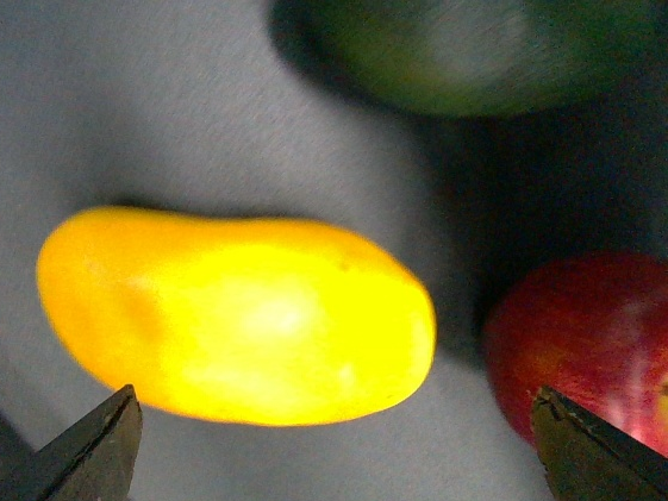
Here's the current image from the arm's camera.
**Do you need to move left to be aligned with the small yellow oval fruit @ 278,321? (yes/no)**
Yes.

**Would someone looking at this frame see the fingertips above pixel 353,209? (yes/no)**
No.

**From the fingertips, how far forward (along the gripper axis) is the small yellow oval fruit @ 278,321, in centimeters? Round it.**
The small yellow oval fruit @ 278,321 is 3 centimeters ahead.

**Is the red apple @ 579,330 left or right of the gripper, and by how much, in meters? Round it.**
Probably 0.08 meters to the right.

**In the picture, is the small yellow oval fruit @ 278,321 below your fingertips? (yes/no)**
No.

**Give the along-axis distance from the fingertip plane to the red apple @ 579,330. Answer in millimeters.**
41 millimeters in the pointing direction.

